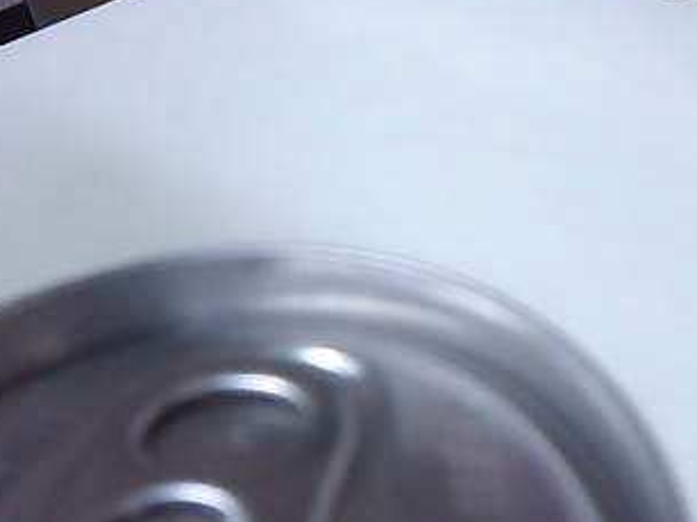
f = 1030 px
closer to viewer the spot at (150, 209) vs the spot at (691, 321) ... the spot at (691, 321)
depth at the spot at (605, 48) ... 338 mm
depth of the spot at (468, 114) ... 320 mm
the spot at (693, 321) vs the spot at (666, 96) nearer ... the spot at (693, 321)
the spot at (23, 223) distance to camera ... 314 mm
measured distance the spot at (23, 223) to the spot at (666, 96) ... 195 mm
